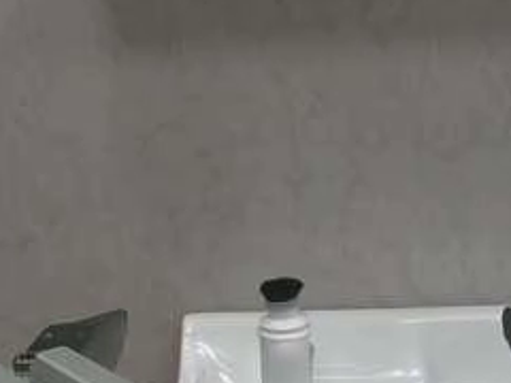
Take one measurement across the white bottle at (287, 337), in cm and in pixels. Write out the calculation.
Actual size ≈ 3.6 cm
Edge pixels: (258, 339), (309, 337)
Apparent size = √((309 − 258)² + (339 − 337)²) = 51 px
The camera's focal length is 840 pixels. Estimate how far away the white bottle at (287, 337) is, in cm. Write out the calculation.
Distance from the camera = focal length × actual size / apparent size = 840 × 3.6 / 51 = 59.3 cm
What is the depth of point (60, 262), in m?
0.748
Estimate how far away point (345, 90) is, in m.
0.729
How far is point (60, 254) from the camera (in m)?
0.747
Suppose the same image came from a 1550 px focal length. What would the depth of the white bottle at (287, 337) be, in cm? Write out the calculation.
Distance from the camera = focal length × actual size / apparent size = 1550 × 3.6 / 51 = 109.4 cm
